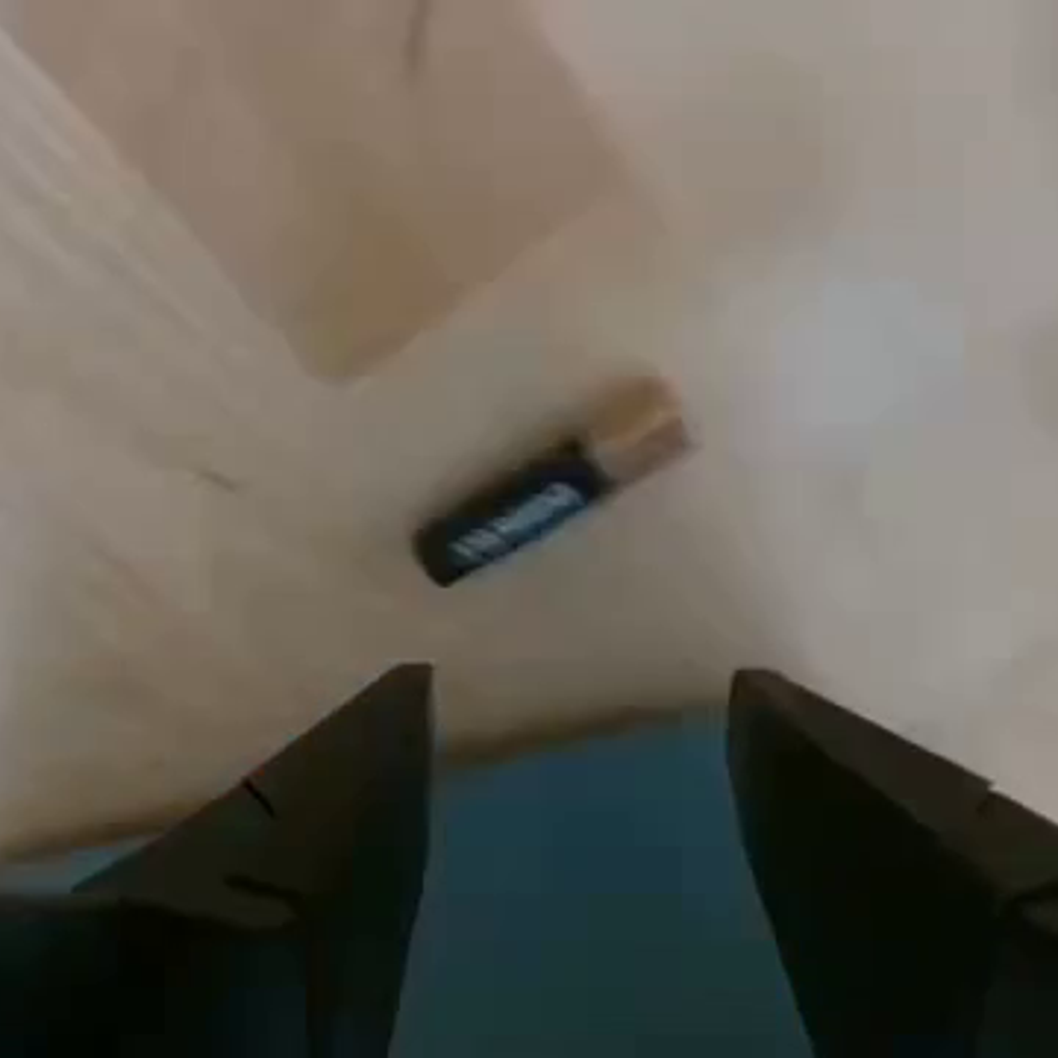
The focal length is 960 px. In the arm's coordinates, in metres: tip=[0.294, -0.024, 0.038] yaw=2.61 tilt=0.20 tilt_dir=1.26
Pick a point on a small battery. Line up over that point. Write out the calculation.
Small battery: pixel (633, 436)
Spot straight below the gripper: (561, 519)
Error right in the image ≈ 0.010 m
Error up in the image ≈ 0.013 m
Image right, in the arm's axes = (cos(yaw), sin(yaw)) = (cos(2.61), sin(2.61)) = (-0.862, 0.507)
Image up, in the arm's axes = (-sin(yaw), cos(yaw)) = (-0.507, -0.862)
Move = error right × image right + error up × image up = 0.010 × (-0.862, 0.507) + 0.013 × (-0.507, -0.862) = (-0.015, -0.006) m
New position = tip + move = (0.294, -0.024) + (-0.015, -0.006) = (0.279, -0.030) m
Distance to move = √((-0.015)² + (-0.006)²) = 0.016 m
Lined up before the move (within 0.02 m)? 0.016 < 0.02, so yes
